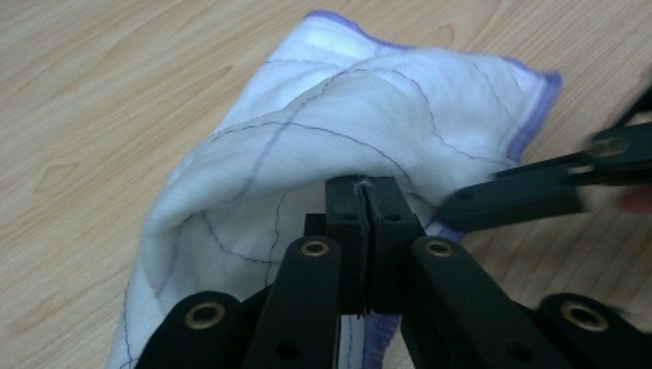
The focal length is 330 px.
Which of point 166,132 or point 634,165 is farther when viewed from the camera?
point 166,132

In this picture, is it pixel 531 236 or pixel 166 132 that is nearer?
pixel 531 236

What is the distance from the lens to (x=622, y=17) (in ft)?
0.65

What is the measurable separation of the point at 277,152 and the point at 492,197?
0.191 feet

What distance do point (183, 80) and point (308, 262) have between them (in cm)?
15.7

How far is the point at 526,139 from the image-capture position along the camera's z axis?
0.16 meters

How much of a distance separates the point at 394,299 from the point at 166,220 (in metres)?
0.06

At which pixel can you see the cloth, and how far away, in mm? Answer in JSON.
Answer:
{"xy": [346, 116], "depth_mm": 82}

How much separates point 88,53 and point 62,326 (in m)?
0.15

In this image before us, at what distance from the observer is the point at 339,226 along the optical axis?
0.08 m

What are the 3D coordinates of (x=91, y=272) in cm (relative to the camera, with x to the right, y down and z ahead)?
(-9.9, 3.7, 13.9)

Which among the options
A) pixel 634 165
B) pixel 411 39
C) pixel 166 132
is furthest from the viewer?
pixel 411 39

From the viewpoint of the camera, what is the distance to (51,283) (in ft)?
0.45

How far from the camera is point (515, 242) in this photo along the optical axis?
0.459ft

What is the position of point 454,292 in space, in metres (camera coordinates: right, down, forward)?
(0.022, 0.018, 0.057)

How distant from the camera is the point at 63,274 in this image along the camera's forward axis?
0.14 meters

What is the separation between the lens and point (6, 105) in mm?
180

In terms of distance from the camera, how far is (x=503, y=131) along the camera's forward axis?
145 mm
